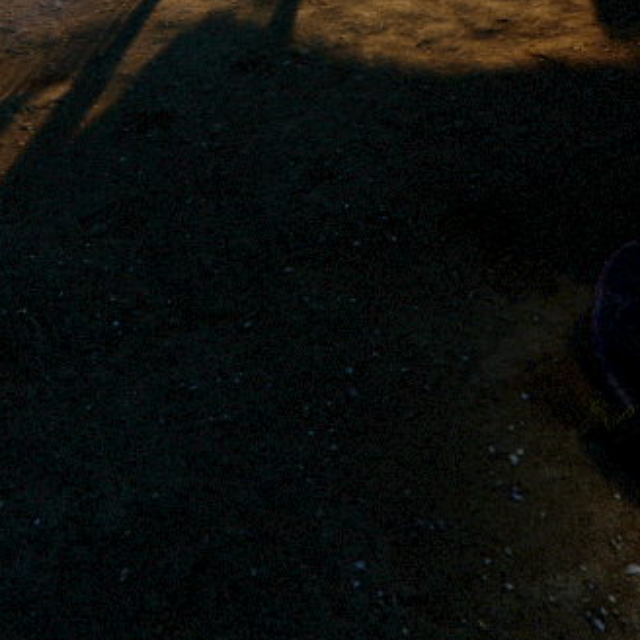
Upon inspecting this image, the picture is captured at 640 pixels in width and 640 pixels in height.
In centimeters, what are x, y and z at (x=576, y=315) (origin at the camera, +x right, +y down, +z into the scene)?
(177, -6, 477)

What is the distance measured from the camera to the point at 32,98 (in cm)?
724

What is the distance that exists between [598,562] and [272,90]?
5.62m

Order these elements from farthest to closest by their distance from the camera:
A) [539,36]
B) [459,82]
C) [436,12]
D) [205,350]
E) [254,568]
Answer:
1. [436,12]
2. [539,36]
3. [459,82]
4. [205,350]
5. [254,568]

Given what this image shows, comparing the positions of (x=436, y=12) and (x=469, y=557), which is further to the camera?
(x=436, y=12)

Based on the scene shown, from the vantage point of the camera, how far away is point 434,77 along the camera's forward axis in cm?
717

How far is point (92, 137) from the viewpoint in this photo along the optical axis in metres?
6.68

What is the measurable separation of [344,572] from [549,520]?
120 centimetres

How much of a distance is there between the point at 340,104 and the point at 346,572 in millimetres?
4951

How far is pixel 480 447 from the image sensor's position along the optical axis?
4173 mm

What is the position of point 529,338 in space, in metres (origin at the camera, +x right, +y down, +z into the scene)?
(1.42, 0.10, 4.66)

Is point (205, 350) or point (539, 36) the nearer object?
point (205, 350)

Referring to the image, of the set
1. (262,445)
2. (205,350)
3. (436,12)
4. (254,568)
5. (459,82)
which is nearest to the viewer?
(254,568)

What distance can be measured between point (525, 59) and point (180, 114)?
13.1 ft

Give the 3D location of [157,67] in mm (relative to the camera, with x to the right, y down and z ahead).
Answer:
(-2121, -3275, 7592)

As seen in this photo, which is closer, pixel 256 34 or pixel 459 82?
pixel 459 82

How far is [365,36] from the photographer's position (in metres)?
7.95

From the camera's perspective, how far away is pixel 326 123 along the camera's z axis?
260 inches

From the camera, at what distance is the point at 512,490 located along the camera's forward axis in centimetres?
400

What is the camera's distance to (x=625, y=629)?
3.52 m

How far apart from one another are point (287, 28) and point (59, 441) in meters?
6.32

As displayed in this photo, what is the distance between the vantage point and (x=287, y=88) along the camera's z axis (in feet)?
23.5

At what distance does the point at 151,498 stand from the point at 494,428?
2222 millimetres
